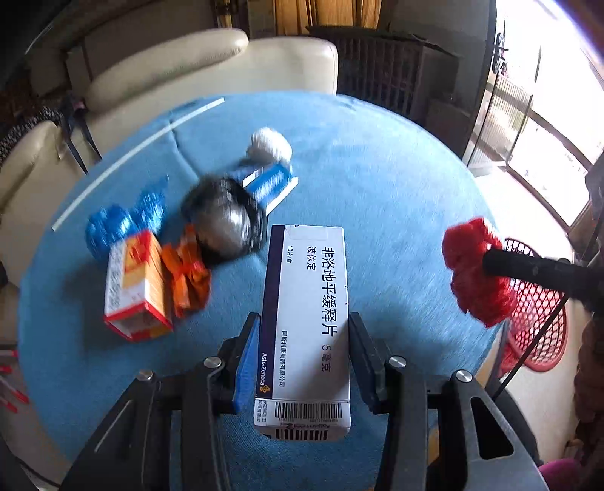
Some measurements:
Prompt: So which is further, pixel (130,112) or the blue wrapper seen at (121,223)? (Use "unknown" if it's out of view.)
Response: pixel (130,112)

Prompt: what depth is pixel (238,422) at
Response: about 0.130 meters

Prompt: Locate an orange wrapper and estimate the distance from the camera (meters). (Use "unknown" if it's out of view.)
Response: (188,275), 0.172 meters

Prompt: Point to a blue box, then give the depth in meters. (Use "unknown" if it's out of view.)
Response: (267,181), 0.242 meters

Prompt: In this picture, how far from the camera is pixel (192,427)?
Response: about 0.045 meters

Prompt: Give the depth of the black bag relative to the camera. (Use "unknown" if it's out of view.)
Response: about 0.178 meters

